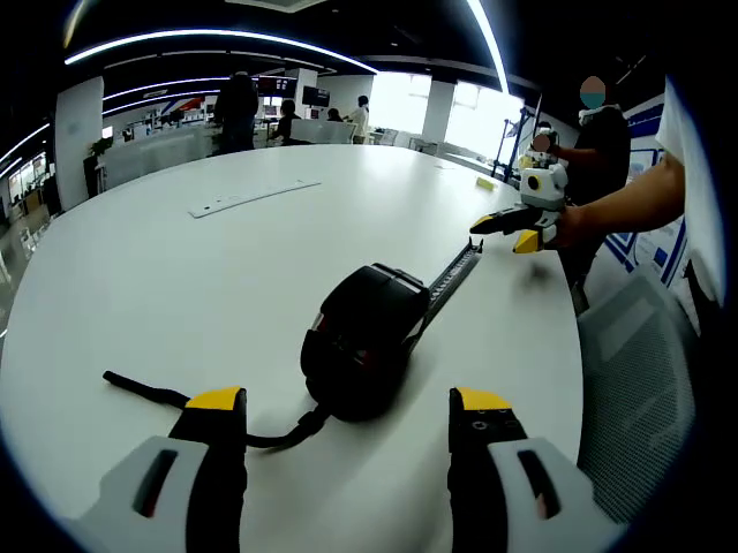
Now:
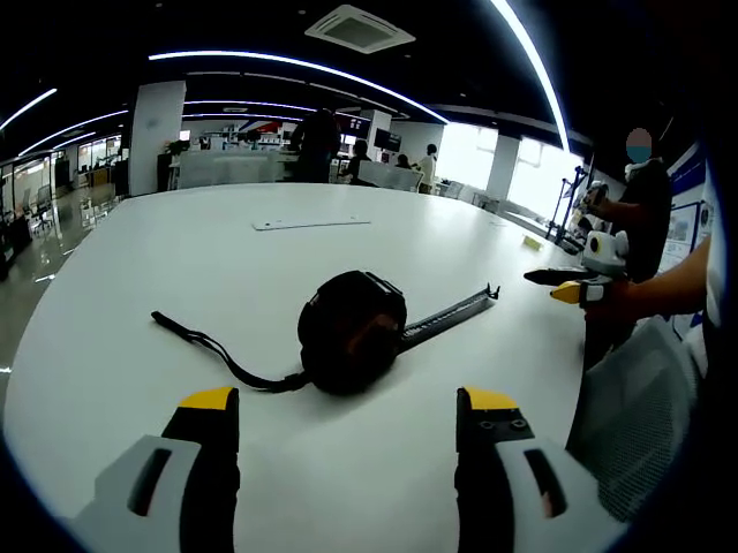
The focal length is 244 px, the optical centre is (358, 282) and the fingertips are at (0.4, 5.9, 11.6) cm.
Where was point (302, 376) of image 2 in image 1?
[317, 411]
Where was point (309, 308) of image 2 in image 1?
[312, 334]
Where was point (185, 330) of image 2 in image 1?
[147, 388]
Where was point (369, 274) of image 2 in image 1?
[379, 267]
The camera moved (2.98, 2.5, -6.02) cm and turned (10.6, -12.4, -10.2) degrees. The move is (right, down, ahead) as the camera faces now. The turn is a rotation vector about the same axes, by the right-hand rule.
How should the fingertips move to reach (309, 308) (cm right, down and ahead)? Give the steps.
In image 1: (312, 334)
Lens distortion: small
Corrected for the turn = (312, 334) rotated by (-10.6, 12.4, 10.2) degrees = (351, 377)
Parallax in y = 377 - 308 = 69 px
Pixels from centre = 377 - 282 = 95 px
Depth = (focal length * move down - pixels from centre * move ahead) / parallax = (244 * 2.5 - 95 * (-6.02)) / 69 = (610 - (-571.9)) / 69 = 1181.9 / 69 = 17.1 cm
Right of the camera = (x - centre x) * depth / focal length = (309 - 358) * 17.1 / 244 = -3.4 cm
Down from the camera = (y - centre y) * depth / focal length = (308 - 282) * 17.1 / 244 = 1.8 cm
Offset = (right, down, depth) - fingertips = (-3.4, 1.8, 17.1) - (0.4, 5.9, 11.6) = (-3.8, -4.1, 5.5) cm
Is that point where the fingertips would close? no
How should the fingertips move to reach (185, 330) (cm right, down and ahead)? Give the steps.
In image 1: (147, 388)
Lens distortion: too large to triangulate
Depth ≈ 18.5 cm
Right of the camera ≈ -16.5 cm
Down from the camera ≈ 4.5 cm
Offset = (right, down, depth) - fingertips = (-16.5, 4.5, 18.5) - (0.4, 5.9, 11.6) = (-16.9, -1.4, 6.9) cm
Is that point where the fingertips would close? no
